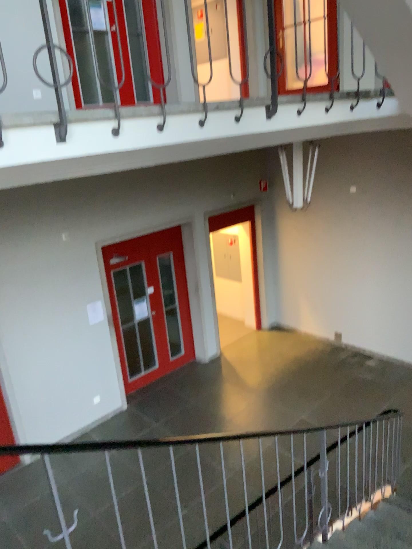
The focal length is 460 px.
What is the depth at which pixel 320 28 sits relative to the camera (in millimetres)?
3088

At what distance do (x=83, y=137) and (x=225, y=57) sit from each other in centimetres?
98

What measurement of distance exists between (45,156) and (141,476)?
151cm

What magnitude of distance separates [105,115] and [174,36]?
0.56m

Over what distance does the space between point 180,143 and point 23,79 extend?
0.89 meters

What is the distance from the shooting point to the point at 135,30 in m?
2.22

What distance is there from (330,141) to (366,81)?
3.65ft

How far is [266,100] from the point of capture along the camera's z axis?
295 cm

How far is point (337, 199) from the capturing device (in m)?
4.89

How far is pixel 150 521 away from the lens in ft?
8.65

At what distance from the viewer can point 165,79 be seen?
7.90 feet

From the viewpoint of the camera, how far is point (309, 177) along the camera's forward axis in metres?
4.81

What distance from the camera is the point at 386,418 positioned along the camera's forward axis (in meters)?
4.05

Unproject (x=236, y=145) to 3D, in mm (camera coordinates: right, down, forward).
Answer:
(199, -786, 2945)

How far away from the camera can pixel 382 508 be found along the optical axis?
12.8 ft

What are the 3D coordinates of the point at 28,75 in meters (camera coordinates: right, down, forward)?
(-0.75, -0.82, 1.94)

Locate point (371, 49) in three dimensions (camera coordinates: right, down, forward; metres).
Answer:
(0.91, -1.20, 2.51)
